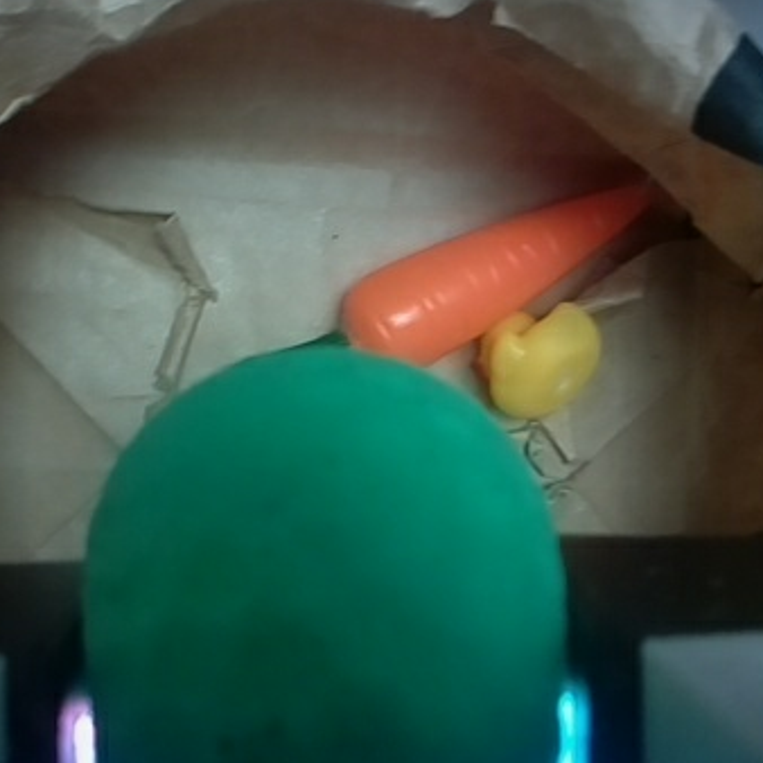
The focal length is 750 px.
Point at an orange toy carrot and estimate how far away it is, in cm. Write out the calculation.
Position in the image: (427, 303)
Edges: (481, 230), (517, 308)
Size in the image = √((517 - 481)² + (308 - 230)²) = 86 px
Actual size ≈ 2.3 cm
Depth = focal length · actual size / size in the image = 750 · 2.3 / 86 = 20.1 cm
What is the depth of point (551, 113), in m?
0.20
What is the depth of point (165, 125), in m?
0.19
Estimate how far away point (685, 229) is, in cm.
21.1
